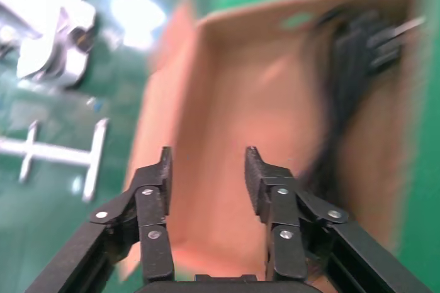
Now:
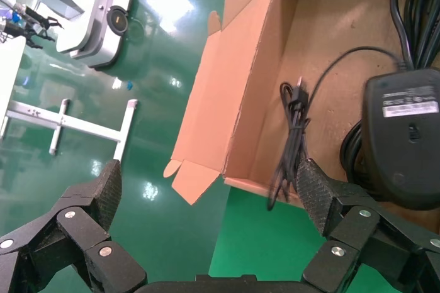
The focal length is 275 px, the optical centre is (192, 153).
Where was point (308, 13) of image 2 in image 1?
[234, 61]
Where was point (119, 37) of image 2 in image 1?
[84, 56]
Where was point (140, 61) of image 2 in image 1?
[108, 78]
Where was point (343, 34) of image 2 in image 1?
[268, 86]
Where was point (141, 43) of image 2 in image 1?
[108, 61]
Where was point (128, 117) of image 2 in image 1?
[98, 138]
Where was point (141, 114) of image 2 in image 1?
[113, 133]
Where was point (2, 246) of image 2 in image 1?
on the gripper
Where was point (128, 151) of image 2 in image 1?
[101, 175]
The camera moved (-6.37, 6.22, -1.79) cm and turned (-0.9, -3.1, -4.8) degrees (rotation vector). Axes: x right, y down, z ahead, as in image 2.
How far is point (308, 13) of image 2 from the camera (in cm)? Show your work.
Same point in image 1: (234, 61)
Lens distortion: small
Without the rotation = (234, 61) rotated by (0.9, 3.1, 4.8) degrees = (258, 60)
Parallax in x = 258 - 308 = -50 px
Pixels from centre = 258 - 192 = 66 px
Depth = (focal length * move right - pixels from centre * move ahead) / parallax = (275 * (-6.37) - 66 * (-1.79)) / (-50) = (-1751.75 - (-118.14)) / (-50) = -1633.61 / (-50) = 32.7 cm
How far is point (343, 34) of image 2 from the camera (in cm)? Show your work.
Same point in image 1: (268, 86)
Lens distortion: small
Without the rotation = (268, 86) rotated by (0.9, 3.1, 4.8) degrees = (290, 88)
Parallax in y = 88 - 34 = 54 px
Pixels from centre = 88 - 153 = -65 px
Depth = (focal length * move down - pixels from centre * move ahead) / parallax = (275 * 6.22 - (-65) * (-1.79)) / 54 = (1710.5 - 116.35) / 54 = 1594.15 / 54 = 29.5 cm
